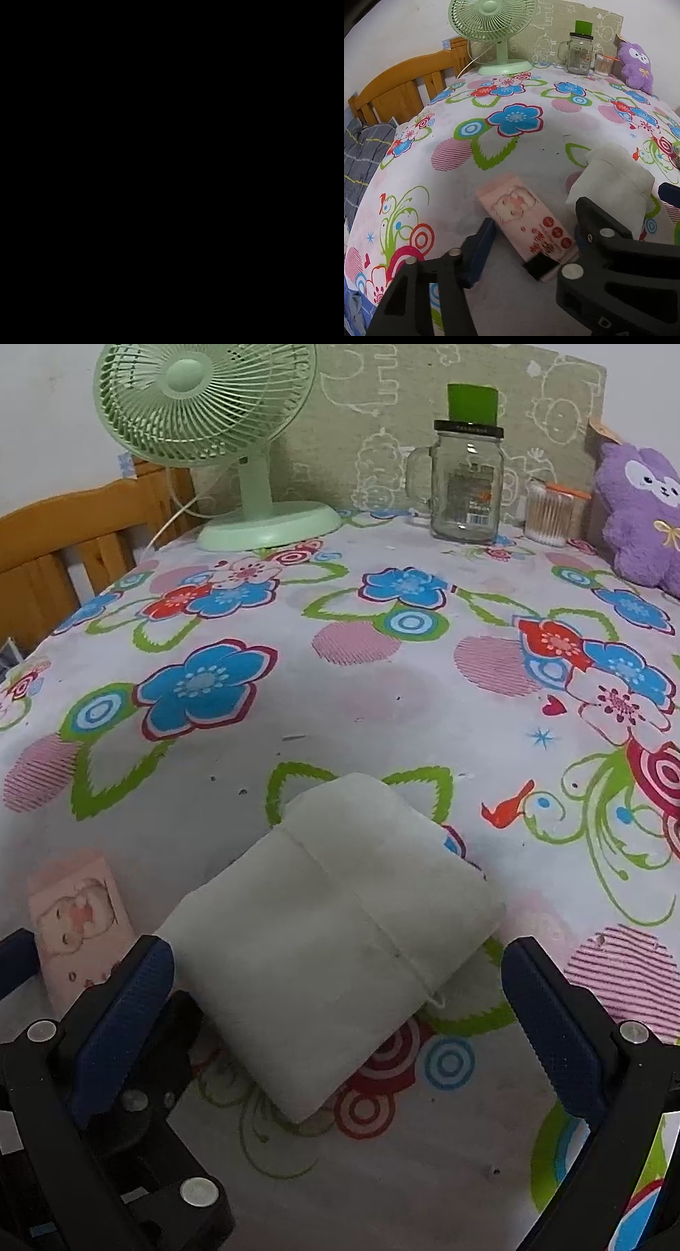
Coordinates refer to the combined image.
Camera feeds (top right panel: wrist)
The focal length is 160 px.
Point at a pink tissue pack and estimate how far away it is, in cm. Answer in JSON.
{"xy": [524, 217], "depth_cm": 11.3}
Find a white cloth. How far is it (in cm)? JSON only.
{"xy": [612, 178], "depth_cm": 11.3}
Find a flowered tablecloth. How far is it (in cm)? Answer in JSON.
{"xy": [506, 144], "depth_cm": 18.1}
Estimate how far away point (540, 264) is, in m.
0.10
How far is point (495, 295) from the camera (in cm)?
9.0
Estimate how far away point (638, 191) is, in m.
0.12
